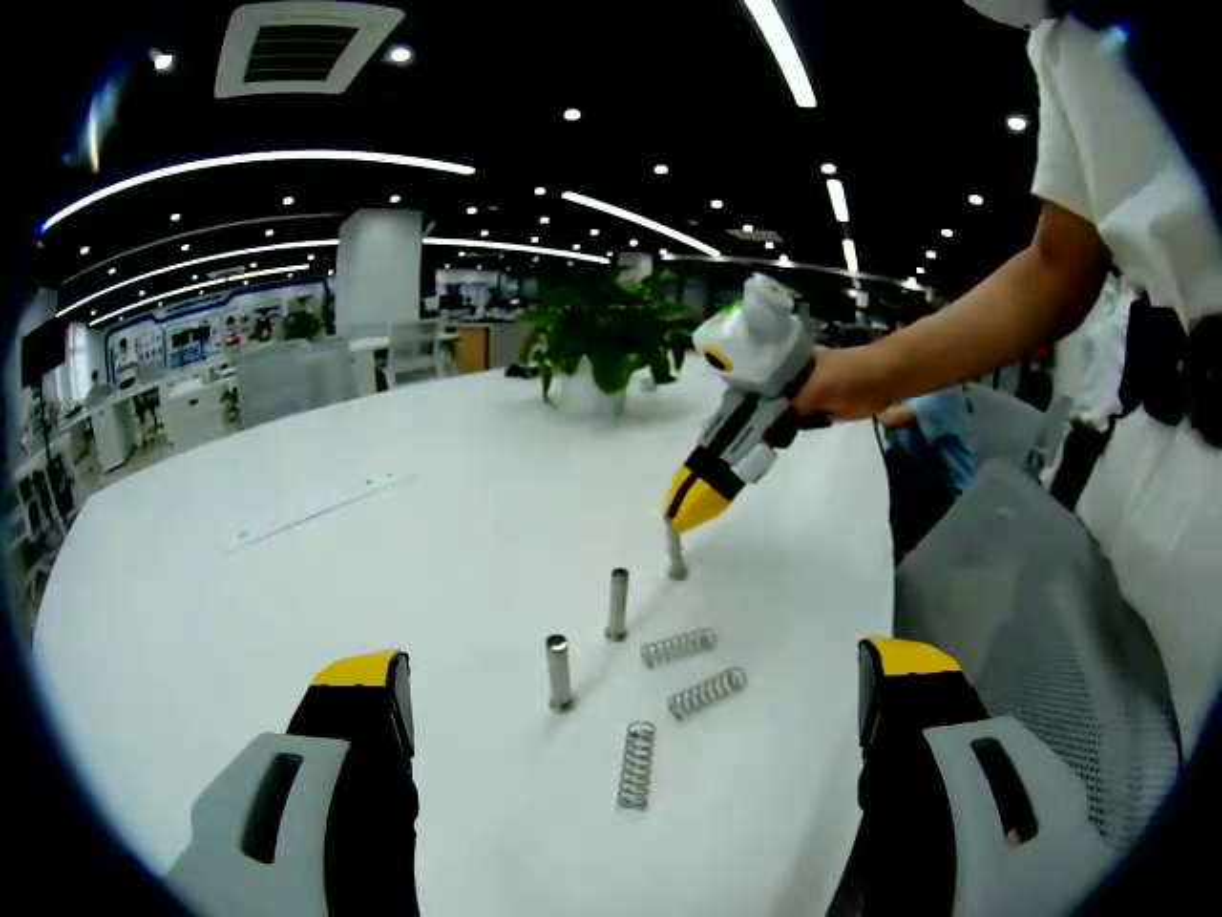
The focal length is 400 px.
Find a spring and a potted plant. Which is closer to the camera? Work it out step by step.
Spring: at (728, 682), depth ≈ 23.7 cm
Potted plant: at (604, 329), depth ≈ 67.9 cm
Depths: 23.7 < 67.9
Closer to the camera: spring
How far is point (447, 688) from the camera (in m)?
0.214
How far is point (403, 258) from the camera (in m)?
4.601
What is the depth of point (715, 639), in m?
0.276
